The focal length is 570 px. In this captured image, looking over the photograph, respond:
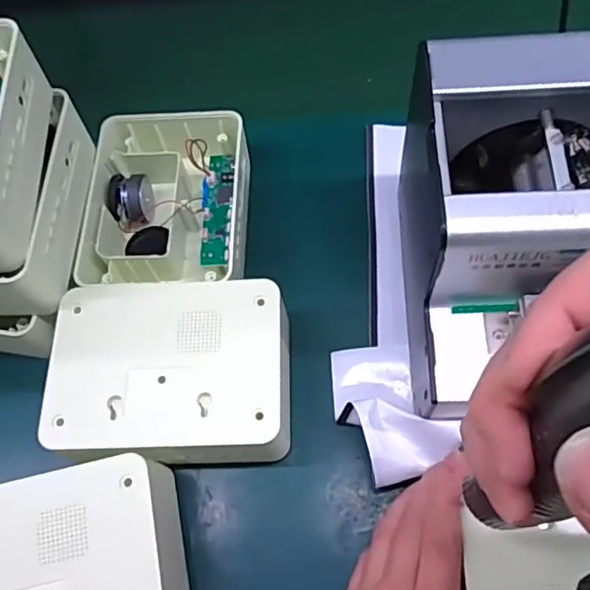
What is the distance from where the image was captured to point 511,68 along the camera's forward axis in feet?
0.966

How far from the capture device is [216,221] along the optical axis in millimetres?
408

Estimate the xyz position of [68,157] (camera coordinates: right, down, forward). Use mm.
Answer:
(-147, -88, 375)

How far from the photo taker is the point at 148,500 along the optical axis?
29.9cm

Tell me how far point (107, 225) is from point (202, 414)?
0.163 meters

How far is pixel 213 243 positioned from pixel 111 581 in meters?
0.217

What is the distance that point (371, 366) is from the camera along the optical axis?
383 millimetres

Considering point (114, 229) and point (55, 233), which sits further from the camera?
point (114, 229)

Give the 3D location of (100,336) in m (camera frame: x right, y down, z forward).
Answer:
(-0.119, 0.026, 0.349)

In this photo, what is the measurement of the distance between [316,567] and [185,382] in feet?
0.441

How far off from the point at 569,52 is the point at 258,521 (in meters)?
0.313

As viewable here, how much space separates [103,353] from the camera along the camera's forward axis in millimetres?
343

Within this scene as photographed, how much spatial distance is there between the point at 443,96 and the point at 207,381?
0.198m

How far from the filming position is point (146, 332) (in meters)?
0.349

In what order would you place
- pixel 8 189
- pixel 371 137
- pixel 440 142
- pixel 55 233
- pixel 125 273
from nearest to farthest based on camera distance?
pixel 440 142 < pixel 8 189 < pixel 55 233 < pixel 125 273 < pixel 371 137

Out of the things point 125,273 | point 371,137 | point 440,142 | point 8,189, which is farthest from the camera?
point 371,137

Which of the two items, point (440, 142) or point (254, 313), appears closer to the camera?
point (440, 142)

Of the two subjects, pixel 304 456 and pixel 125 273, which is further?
pixel 125 273

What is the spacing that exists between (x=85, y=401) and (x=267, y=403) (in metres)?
0.106

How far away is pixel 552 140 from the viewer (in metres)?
0.290

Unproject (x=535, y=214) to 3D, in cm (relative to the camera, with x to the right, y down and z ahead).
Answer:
(10.6, -3.5, 25.5)

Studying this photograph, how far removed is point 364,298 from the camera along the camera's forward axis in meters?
0.405

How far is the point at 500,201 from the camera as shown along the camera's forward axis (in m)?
0.258
